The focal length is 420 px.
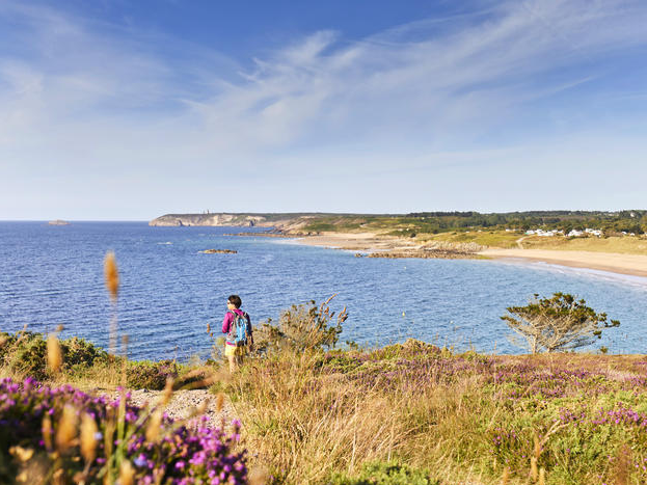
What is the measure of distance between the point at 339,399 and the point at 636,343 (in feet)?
90.7

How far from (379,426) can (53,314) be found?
117 ft

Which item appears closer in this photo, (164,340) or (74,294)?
(164,340)

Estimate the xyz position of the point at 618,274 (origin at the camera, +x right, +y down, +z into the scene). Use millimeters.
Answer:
(40985, 4526, 57422)

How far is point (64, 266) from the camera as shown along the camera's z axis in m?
67.6

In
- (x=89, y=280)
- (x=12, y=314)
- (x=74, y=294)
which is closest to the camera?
(x=12, y=314)

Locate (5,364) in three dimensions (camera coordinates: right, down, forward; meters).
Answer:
(-7.76, 2.98, 10.35)

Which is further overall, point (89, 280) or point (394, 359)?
point (89, 280)

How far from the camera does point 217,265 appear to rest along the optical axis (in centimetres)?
7256

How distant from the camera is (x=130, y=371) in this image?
9.85m

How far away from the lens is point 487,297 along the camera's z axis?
41.5 m

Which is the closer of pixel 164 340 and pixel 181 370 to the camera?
pixel 181 370

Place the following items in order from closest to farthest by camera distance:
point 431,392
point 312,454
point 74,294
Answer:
1. point 312,454
2. point 431,392
3. point 74,294

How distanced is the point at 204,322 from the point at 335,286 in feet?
71.0

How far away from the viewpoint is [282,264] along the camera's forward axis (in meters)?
74.0

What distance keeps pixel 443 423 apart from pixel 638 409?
2.68m

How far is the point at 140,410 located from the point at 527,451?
4382 mm

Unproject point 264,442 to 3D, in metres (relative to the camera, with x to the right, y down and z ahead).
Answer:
(-0.65, 2.21, 4.61)

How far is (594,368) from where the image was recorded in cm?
1102

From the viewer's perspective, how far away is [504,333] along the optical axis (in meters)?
27.9

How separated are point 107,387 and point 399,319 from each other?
87.4 feet

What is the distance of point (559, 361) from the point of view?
13264mm

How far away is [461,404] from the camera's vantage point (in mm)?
5764
